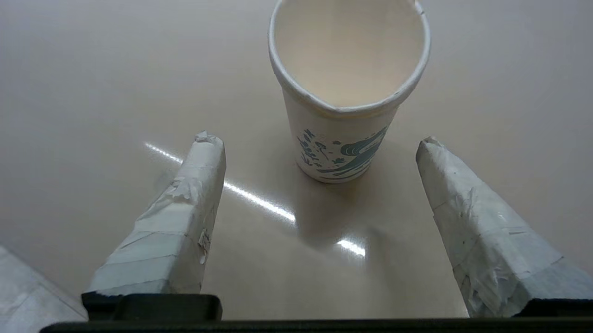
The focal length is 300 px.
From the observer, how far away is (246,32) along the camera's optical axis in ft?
0.888

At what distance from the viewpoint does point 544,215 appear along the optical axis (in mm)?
173

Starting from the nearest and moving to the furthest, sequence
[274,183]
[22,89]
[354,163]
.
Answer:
1. [354,163]
2. [274,183]
3. [22,89]

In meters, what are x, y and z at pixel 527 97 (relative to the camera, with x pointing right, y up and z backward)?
(0.167, 0.050, -0.218)

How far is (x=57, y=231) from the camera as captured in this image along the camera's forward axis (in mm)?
183

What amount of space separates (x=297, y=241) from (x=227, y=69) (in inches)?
6.07

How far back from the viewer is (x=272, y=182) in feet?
0.632

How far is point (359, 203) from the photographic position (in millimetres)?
183

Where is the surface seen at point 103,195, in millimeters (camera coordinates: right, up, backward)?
(-126, -19, -194)

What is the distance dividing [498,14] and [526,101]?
10.4 centimetres

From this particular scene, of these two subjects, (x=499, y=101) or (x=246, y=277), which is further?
(x=499, y=101)

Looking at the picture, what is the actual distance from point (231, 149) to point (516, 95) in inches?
8.27

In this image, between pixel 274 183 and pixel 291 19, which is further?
pixel 274 183

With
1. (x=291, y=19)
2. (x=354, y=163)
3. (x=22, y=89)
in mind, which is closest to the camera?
(x=291, y=19)

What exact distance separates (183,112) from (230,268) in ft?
0.406

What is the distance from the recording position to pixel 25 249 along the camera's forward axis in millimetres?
177

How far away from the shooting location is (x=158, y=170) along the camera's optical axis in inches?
7.92

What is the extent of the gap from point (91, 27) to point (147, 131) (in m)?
0.155

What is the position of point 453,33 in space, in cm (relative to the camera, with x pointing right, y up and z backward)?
(13.4, 11.5, -25.7)

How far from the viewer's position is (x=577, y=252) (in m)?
0.162

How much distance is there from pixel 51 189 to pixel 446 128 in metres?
0.269

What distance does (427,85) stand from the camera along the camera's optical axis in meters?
0.228
